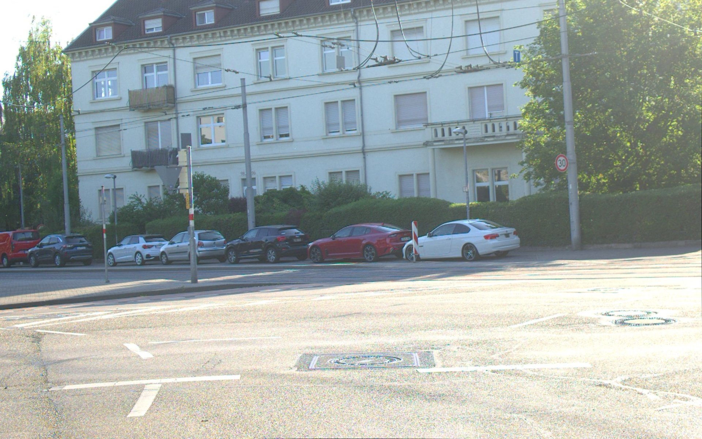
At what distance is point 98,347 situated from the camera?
14.1m

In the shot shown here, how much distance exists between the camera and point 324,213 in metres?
53.9

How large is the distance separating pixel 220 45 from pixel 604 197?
121 ft

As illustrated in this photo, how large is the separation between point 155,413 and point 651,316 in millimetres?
7652

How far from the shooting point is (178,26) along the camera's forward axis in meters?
76.7

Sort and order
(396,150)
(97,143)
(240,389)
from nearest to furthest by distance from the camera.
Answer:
(240,389) < (396,150) < (97,143)

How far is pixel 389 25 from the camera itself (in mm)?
68756

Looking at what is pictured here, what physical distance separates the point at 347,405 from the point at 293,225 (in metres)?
41.9

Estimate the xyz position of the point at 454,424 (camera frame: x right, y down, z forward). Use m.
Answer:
(0.73, 1.43, 8.61)

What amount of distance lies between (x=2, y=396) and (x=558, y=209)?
34.7 m

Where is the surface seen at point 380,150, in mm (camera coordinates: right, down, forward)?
(1762, -3526, 69148)

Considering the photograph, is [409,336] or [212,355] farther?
[409,336]

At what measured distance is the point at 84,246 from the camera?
63.4 metres

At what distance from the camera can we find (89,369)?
12.3 meters

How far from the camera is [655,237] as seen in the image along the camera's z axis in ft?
135

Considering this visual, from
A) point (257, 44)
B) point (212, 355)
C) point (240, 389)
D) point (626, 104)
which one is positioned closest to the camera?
point (240, 389)

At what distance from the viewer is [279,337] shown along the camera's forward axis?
14375mm

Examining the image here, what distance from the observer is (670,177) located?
4610 cm

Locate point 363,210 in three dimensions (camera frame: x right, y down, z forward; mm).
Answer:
(630, -204, 51383)

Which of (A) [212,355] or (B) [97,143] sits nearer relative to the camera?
(A) [212,355]

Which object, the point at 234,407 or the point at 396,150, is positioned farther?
the point at 396,150

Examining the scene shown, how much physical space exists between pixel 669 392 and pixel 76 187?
61.8 metres

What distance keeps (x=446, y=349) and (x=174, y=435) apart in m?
4.80
